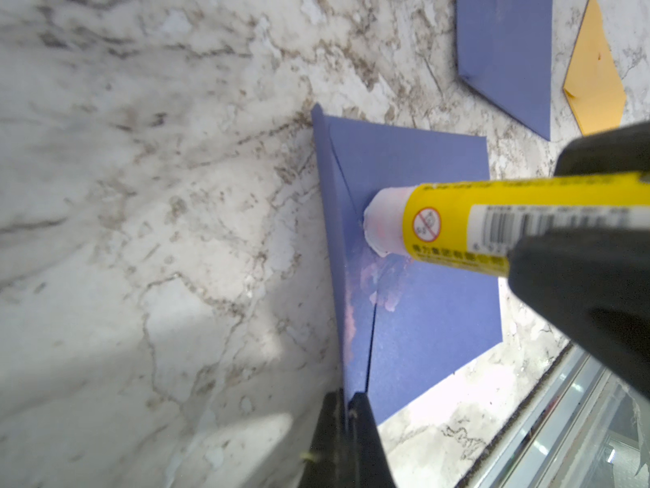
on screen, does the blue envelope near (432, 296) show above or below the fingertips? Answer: above
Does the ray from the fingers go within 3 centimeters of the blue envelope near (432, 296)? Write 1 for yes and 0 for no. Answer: 0
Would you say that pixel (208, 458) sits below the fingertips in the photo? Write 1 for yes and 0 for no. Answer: 1
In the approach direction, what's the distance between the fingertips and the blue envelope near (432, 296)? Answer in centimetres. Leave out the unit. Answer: 3.7
